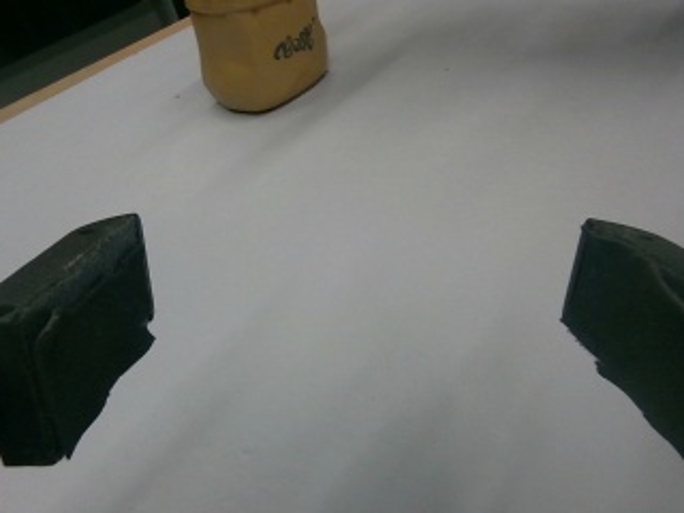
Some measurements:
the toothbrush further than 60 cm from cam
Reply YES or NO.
I can't tell, because I don't see any toothbrush.

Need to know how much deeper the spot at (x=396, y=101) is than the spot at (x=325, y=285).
Around 9.6 cm.

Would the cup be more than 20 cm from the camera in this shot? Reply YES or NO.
YES.

